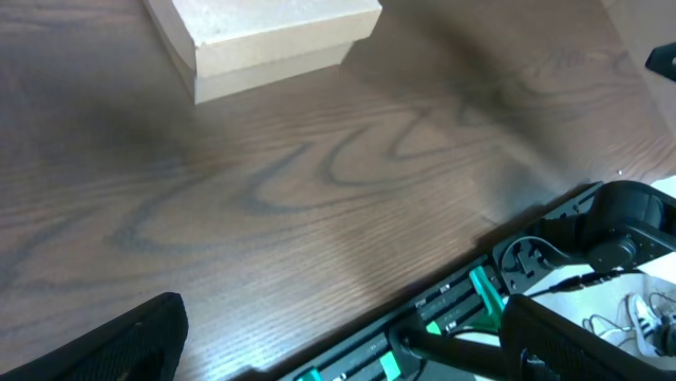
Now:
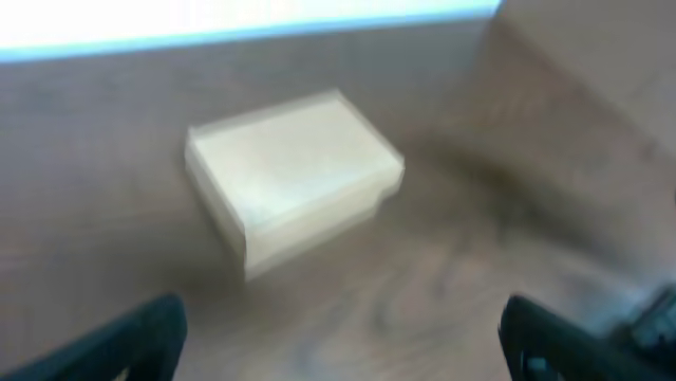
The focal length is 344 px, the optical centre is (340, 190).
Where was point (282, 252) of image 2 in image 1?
[235, 81]
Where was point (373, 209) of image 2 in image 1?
[341, 55]
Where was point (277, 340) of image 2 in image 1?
[222, 167]
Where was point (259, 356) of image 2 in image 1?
[202, 178]
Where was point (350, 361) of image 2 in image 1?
[292, 197]
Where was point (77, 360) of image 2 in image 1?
on the gripper
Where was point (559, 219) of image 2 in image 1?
[517, 108]
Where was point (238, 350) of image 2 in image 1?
[180, 170]
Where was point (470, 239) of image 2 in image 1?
[430, 109]
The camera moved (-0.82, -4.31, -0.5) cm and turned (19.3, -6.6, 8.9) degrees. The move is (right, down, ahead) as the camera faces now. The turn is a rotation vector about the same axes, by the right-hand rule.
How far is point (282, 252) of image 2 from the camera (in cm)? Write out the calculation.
Same point in image 1: (235, 81)
Lens distortion: small
With the camera's turn undone = (235, 81) rotated by (-19.3, 6.6, -8.9) degrees = (275, 215)
Shift in y = 215 - 252 = -37 px
Pixels from centre = 215 - 190 = 25 px
Depth = (focal length × move down - pixels from centre × move ahead) / shift = (344 × (-4.31) - 25 × (-0.5)) / (-37) = (-1482.64 - (-12.5)) / (-37) = -1470.14 / (-37) = 39.7 cm
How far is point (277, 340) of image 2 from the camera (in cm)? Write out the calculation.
Same point in image 1: (222, 167)
Lens distortion: small
With the camera's turn undone = (222, 167) rotated by (-19.3, 6.6, -8.9) degrees = (268, 300)
Shift in y = 300 - 340 = -40 px
Pixels from centre = 300 - 190 = 110 px
Depth = (focal length × move down - pixels from centre × move ahead) / shift = (344 × (-4.31) - 110 × (-0.5)) / (-40) = (-1482.64 - (-55)) / (-40) = -1427.64 / (-40) = 35.7 cm
